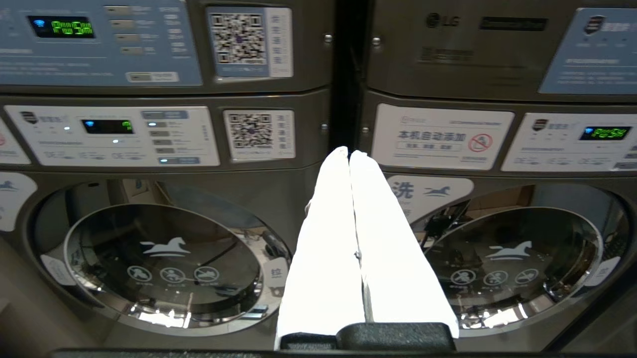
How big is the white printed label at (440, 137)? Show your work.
Real size ≈ 19.2 cm
Endpoints: (374, 133), (502, 142)
Apparent size = sqrt((502 - 374)^2 + (142 - 133)^2) = 128 px
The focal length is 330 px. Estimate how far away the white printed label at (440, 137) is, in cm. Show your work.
Distance = focal length * real size / apparent size = 330 * 19.2 / 128 = 49.5 cm
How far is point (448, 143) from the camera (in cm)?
49.9
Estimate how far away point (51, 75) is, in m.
0.421
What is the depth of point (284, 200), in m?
0.593
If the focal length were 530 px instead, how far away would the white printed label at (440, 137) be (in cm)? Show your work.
Distance = focal length * real size / apparent size = 530 * 19.2 / 128 = 79.5 cm
